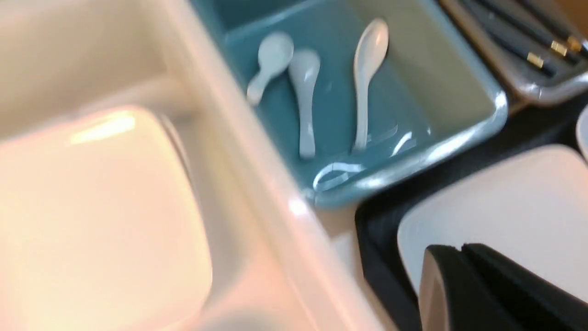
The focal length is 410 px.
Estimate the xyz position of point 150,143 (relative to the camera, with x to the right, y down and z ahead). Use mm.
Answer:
(-149, -28, 427)

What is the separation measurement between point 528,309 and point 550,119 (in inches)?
17.82

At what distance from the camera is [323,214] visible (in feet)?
1.418

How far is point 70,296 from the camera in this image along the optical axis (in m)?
0.388

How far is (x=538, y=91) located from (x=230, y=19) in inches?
13.56

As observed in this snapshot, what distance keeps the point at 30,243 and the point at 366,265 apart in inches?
12.84

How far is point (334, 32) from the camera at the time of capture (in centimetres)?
49.5

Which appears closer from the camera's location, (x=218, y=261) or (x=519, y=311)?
(x=519, y=311)

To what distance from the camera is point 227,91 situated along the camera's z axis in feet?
1.032

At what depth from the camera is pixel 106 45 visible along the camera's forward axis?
0.421 m

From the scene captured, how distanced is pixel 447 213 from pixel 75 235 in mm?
372

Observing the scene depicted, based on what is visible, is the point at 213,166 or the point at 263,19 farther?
the point at 263,19

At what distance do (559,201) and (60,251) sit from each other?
50.7 cm

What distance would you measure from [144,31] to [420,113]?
1.009 ft

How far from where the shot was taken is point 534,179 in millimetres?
444

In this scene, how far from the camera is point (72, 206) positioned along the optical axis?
412 millimetres

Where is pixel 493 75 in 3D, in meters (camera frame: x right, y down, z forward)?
(0.196, -0.094, 0.414)

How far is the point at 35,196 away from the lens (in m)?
0.412

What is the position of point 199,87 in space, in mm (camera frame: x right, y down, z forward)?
(-84, -73, 365)

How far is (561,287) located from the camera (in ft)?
1.357

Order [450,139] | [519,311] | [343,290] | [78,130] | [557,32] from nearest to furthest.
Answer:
[519,311] → [343,290] → [450,139] → [78,130] → [557,32]

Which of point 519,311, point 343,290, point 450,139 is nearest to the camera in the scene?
point 519,311

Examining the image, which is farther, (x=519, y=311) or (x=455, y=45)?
(x=455, y=45)
